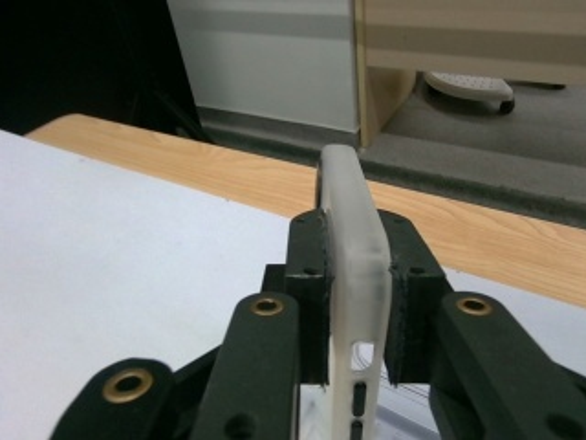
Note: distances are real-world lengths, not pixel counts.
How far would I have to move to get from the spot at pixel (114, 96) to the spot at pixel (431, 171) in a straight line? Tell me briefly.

Approximately 1.17 m.

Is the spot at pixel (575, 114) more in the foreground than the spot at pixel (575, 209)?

No.

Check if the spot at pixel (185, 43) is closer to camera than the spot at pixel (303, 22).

No.

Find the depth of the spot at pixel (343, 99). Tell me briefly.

Depth: 1.42 m.

